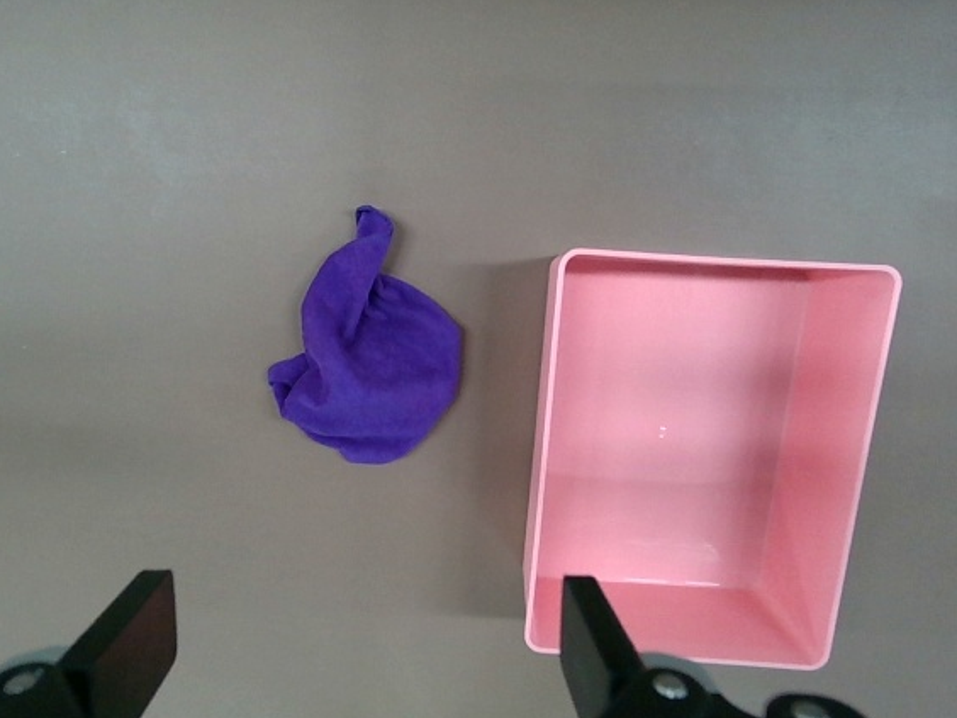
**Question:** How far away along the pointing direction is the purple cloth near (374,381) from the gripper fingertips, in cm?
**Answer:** 39.6

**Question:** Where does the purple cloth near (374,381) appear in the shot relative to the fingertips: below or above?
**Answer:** above

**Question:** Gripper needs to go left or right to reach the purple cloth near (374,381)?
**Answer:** left

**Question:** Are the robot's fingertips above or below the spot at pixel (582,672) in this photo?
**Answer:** above

